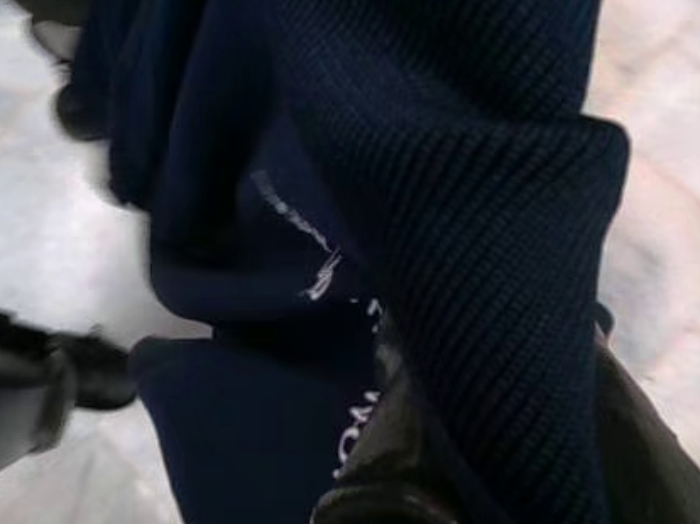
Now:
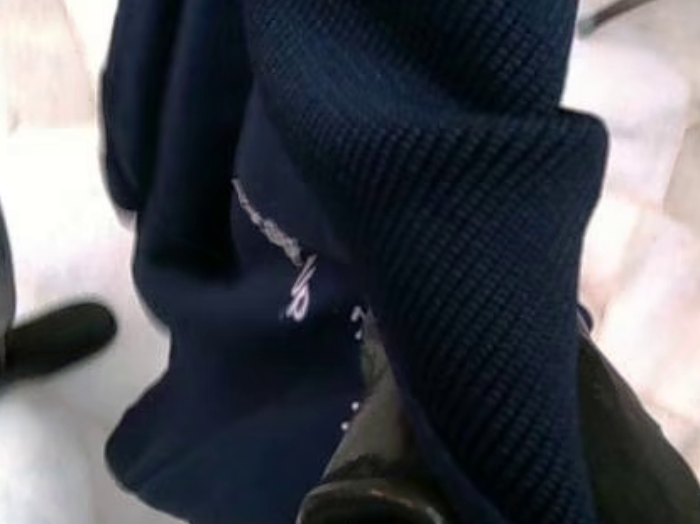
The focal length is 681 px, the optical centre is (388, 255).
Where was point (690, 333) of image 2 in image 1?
out of view
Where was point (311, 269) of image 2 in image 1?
moved
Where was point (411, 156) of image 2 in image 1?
on the gripper
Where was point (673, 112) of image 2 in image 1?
out of view
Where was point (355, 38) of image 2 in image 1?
on the gripper
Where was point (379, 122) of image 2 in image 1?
on the gripper
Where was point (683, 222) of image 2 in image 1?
out of view
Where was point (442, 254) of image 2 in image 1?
on the gripper
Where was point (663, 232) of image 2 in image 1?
out of view
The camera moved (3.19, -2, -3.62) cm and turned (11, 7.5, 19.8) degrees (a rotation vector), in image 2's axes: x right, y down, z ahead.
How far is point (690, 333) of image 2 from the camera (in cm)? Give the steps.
Same point in image 1: out of view, so can't triangulate
Depth: about 90.4 cm
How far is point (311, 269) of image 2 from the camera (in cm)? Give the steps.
Same point in image 1: it moved, so can't triangulate
Depth: about 13.4 cm
